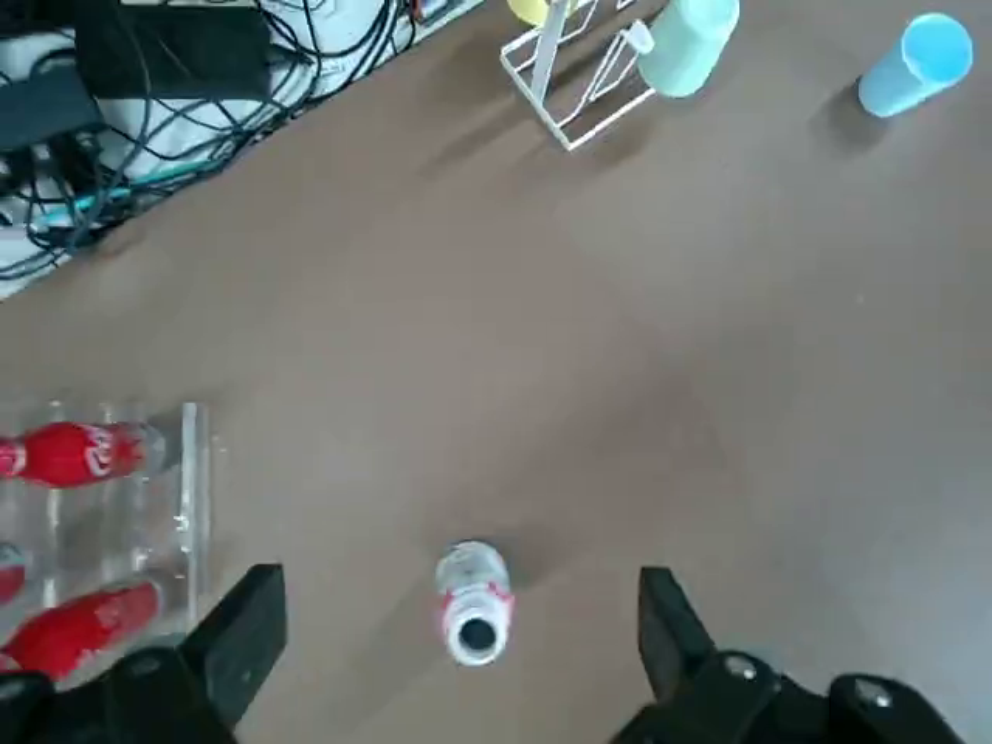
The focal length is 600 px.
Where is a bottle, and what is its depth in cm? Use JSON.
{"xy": [59, 456], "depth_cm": 43.3}
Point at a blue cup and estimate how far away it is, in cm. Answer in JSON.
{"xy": [932, 58], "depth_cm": 63.8}
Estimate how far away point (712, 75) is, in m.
0.679
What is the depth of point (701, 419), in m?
0.644
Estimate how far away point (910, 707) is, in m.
0.087
